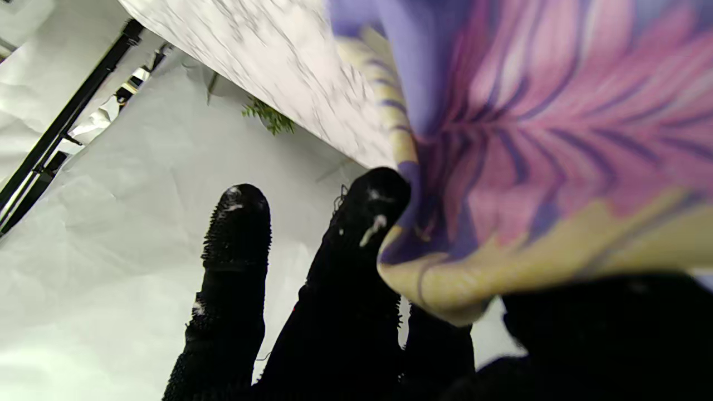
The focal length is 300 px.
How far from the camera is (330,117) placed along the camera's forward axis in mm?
455

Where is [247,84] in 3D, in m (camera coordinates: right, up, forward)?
(-0.179, 0.212, 0.537)

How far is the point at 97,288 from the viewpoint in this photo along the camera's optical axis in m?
0.556

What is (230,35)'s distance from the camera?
399mm

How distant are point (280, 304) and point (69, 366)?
393mm

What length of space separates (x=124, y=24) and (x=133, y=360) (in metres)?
0.718

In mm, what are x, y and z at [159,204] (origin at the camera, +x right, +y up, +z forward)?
(-374, -1, 599)

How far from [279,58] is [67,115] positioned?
0.540 metres

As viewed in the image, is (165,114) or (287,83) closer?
(287,83)

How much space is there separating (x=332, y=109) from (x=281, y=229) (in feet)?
0.956

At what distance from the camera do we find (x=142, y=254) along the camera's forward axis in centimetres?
57.3

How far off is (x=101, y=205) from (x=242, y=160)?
281 millimetres

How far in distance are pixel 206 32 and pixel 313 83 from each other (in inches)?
7.63

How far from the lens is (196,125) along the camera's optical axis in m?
0.645

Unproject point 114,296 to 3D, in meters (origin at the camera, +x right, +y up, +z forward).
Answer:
(-0.435, -0.171, 0.559)

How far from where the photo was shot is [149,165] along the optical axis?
0.617m

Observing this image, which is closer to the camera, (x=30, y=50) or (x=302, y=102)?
(x=302, y=102)

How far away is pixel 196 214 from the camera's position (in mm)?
601

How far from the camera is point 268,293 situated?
0.623 m

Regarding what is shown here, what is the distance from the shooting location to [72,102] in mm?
617
